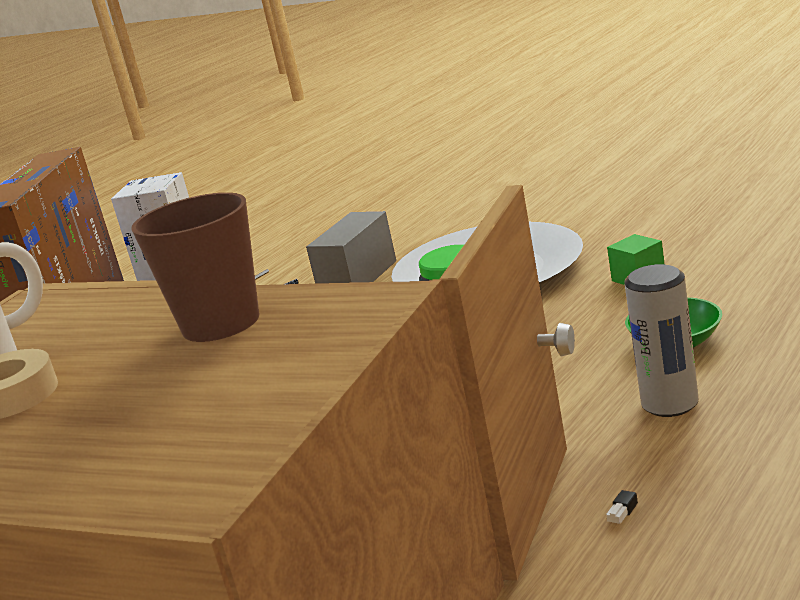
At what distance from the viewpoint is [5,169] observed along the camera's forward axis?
260.8cm

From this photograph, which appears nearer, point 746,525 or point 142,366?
point 142,366

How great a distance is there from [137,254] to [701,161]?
0.836 metres

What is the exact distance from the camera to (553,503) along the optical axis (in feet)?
3.132

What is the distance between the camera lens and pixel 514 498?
2.849 feet

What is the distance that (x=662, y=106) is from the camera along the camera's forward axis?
198.4 centimetres

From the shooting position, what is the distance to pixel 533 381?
93.0 centimetres

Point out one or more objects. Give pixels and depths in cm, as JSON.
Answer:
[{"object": "cube", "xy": [633, 256], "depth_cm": 129.6}, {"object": "plug", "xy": [622, 506], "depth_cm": 91.5}]

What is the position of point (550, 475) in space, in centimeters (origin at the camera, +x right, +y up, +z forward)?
(12.8, -15.0, 96.7)

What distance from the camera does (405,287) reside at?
0.772 m

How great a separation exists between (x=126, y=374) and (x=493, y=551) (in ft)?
1.011

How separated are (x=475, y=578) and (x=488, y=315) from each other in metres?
0.190

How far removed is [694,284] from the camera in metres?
1.292

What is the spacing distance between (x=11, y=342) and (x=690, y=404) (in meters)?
0.595

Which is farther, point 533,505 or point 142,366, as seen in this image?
point 533,505

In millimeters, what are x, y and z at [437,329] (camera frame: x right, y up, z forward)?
(25, -20, 764)

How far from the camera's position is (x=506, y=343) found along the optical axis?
0.866 m

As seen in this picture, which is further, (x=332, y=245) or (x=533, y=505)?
(x=332, y=245)
